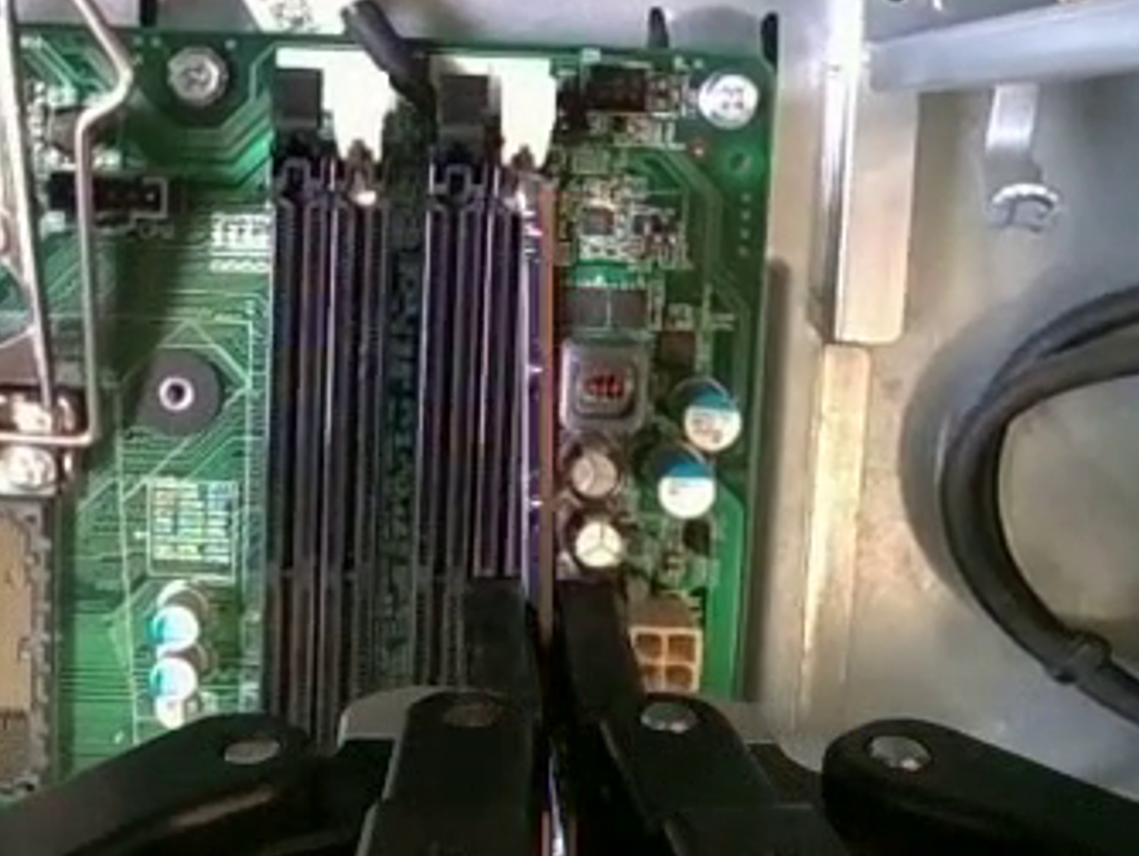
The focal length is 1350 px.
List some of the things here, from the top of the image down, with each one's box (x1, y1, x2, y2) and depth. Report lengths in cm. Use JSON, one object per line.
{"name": "black RAM slot", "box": [413, 153, 525, 682], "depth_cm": 18.0}
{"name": "silver capacitor", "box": [566, 515, 627, 573], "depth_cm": 18.1}

